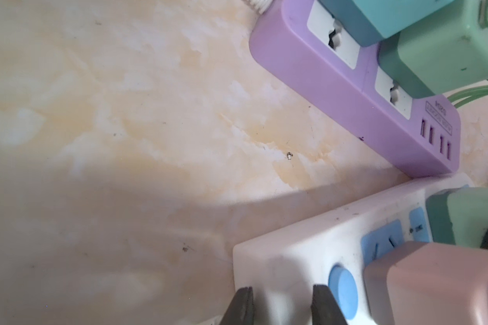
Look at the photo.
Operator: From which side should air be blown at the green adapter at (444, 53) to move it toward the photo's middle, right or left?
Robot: Right.
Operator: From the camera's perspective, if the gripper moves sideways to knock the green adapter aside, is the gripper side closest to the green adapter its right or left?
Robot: Right.
